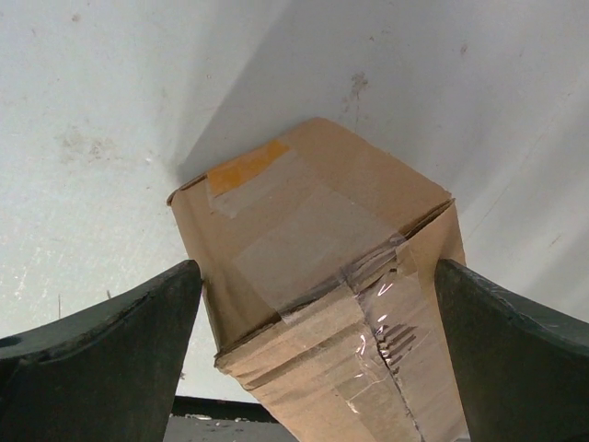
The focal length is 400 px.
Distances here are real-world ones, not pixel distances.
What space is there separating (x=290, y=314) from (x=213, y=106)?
0.127 m

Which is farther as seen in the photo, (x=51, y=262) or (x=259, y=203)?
(x=51, y=262)

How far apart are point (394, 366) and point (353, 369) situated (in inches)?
0.80

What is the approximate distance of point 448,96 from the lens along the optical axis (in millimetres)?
247

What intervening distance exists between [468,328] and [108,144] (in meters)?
0.183

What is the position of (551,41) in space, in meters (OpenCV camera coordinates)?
(0.171, -0.119, 0.249)

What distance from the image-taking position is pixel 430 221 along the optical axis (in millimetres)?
132

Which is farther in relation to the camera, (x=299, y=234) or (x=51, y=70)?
(x=51, y=70)

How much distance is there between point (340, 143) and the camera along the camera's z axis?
176 mm

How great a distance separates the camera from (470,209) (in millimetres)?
310

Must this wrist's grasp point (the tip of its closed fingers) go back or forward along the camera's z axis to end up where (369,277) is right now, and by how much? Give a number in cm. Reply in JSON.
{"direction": "back", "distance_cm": 2.0}

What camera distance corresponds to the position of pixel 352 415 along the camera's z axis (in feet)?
0.535

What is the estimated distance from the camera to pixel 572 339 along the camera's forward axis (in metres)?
0.071

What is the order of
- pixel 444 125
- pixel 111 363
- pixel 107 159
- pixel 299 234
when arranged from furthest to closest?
pixel 444 125
pixel 107 159
pixel 299 234
pixel 111 363

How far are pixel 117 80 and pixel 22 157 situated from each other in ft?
0.189

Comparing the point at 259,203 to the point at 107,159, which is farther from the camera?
the point at 107,159

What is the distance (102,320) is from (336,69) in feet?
0.578

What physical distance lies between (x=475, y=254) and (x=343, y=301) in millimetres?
259

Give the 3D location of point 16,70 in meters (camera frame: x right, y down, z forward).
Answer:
(-0.118, -0.064, 0.175)

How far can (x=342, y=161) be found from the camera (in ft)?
0.541

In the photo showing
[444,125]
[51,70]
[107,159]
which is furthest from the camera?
[444,125]

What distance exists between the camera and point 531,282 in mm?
398

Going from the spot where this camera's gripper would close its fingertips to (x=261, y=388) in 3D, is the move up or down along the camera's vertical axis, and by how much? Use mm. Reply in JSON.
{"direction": "down", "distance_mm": 40}

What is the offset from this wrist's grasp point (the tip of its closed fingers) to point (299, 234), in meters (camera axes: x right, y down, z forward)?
(-0.007, -0.013, -0.006)

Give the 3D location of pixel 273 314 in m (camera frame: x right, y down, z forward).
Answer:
(-0.006, 0.030, 0.126)

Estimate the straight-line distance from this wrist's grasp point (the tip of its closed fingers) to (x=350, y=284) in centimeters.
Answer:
2.4

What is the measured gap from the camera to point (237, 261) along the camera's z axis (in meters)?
0.145
